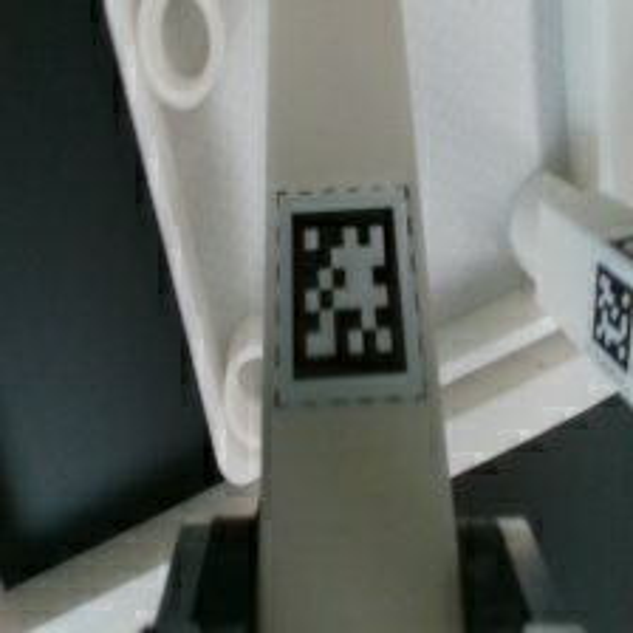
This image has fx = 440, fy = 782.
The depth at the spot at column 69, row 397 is 24cm.
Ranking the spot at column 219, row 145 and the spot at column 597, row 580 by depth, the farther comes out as the spot at column 597, row 580.
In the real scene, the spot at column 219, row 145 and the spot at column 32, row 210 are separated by 9cm, point to point.
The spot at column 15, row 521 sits 25cm from the camera.
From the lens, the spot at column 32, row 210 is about 22cm away.
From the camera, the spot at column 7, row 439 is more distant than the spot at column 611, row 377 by 6cm.
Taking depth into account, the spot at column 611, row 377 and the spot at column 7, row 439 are 30cm apart.
